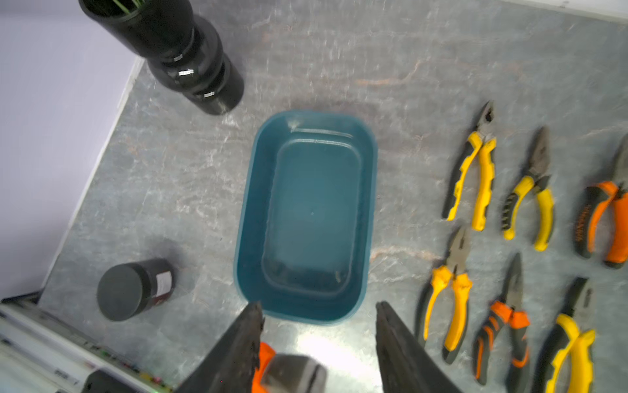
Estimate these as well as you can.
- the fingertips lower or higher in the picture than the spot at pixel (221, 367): higher
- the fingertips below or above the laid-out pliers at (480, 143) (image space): below
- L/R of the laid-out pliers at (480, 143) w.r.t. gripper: right
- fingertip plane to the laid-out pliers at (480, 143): 25 cm
